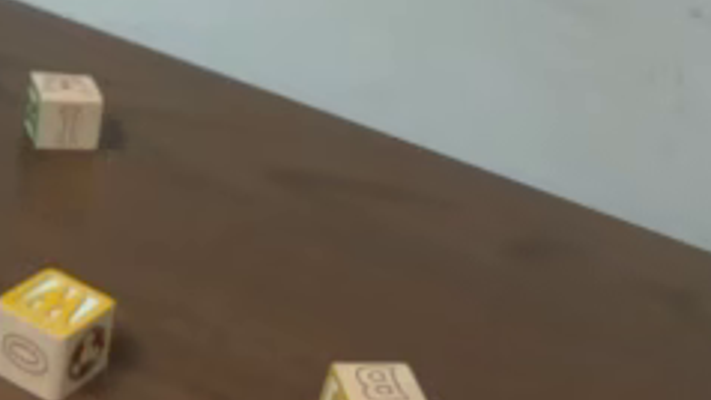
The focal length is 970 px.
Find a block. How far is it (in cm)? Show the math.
Position in the image: (49, 344)
Edge pixels: (24, 385), (77, 281)
Span in pixels = sqrt((77 - 24)^2 + (385 - 281)^2) = 117 px
Physical span: about 4.0 cm
Depth = focal length * physical span / span in pixels = 970 * 4.0 / 117 = 33.2 cm
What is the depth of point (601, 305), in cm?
52.8
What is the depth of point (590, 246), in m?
0.587
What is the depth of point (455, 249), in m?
0.529
